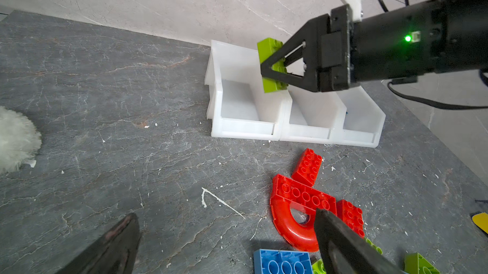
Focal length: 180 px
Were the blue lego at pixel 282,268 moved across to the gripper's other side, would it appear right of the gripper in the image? no
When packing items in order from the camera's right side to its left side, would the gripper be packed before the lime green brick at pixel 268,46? no
